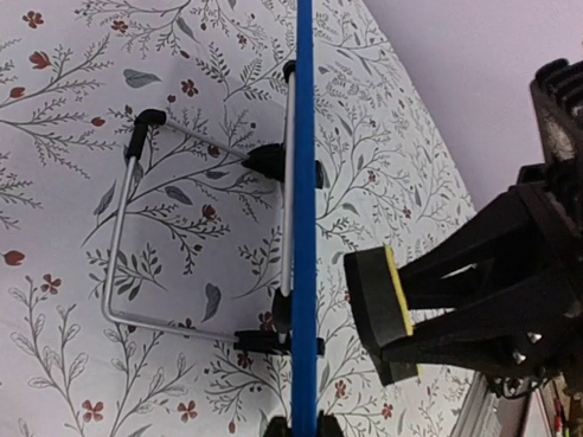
Quick one: how much further out is the point at (8,178) than the point at (505,249)?
[A] 7.6 cm [B] 4.1 cm [C] 1.2 cm [D] 2.2 cm
[B]
Tell me the distance between the point at (95,114) and the point at (358,186).
[A] 28.7 cm [B] 69.2 cm [C] 44.5 cm [D] 18.4 cm
[A]
Give an estimate of the distance between the point at (505,249) and the point at (484,184).
[A] 116.3 cm [B] 63.7 cm
[B]
Find the depth of the point at (203,124).
[A] 57.4 cm [B] 103.7 cm [C] 31.8 cm
[C]
Is the distance from the camera to the point at (492,344) smaller than the distance from the camera to the point at (358,186)?
[A] No [B] Yes
[B]
Judge whether the point at (95,114) lies more than 40 cm away from the camera.
[A] No [B] Yes
[A]
The point at (484,184) — depth?
[A] 109.7 cm [B] 47.8 cm [C] 31.5 cm [D] 72.4 cm
[D]
